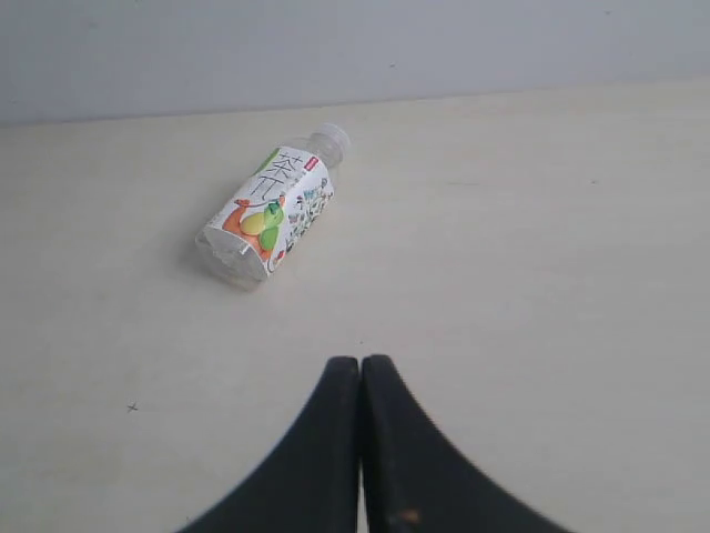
point (478, 514) distance from viewpoint: 63 millimetres
point (658, 434) ↔ point (205, 149) distance: 525 millimetres
closer to viewer point (132, 19) vs point (457, 352): point (457, 352)
camera-to-point (205, 149) distance: 645 millimetres
depth reading for point (402, 52): 586 millimetres
point (113, 309) camera range: 513 millimetres
point (658, 434) camera depth: 358 millimetres
spatial distance point (402, 52) to point (457, 352): 334 millimetres
